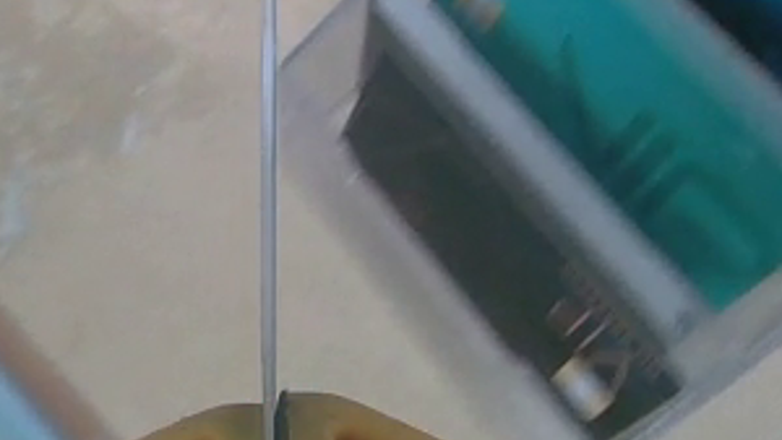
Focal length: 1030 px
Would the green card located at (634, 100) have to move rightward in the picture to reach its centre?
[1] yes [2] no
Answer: 2
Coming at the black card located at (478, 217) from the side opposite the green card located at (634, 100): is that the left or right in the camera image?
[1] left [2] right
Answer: 1
